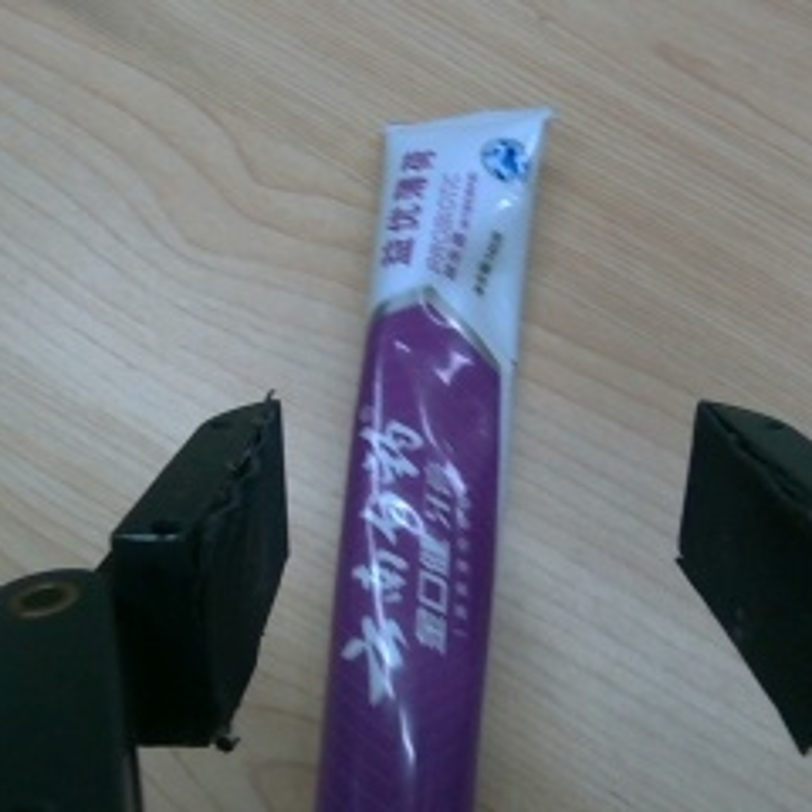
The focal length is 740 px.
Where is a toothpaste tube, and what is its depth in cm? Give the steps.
Position in the image: (458, 184)
Edge pixels: (354, 451), (501, 467)
Apparent size = √((501 - 354)² + (467 - 451)²) = 148 px
Physical size ≈ 3.3 cm
Depth = focal length · physical size / apparent size = 740 · 3.3 / 148 = 16.5 cm
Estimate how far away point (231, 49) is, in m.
0.213
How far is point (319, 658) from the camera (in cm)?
15.9
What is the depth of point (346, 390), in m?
0.180
